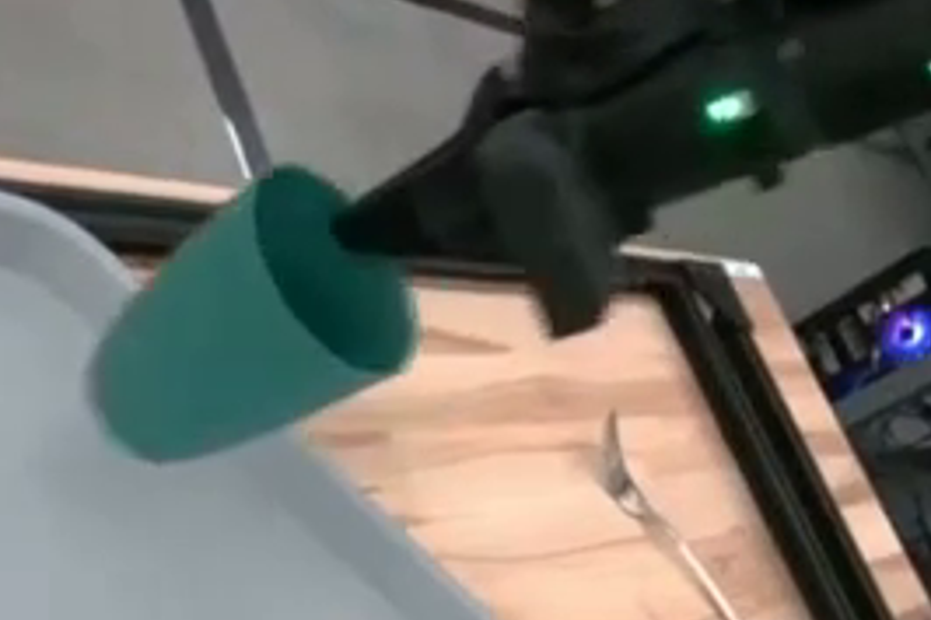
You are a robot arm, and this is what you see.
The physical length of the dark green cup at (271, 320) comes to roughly 11.2 cm.
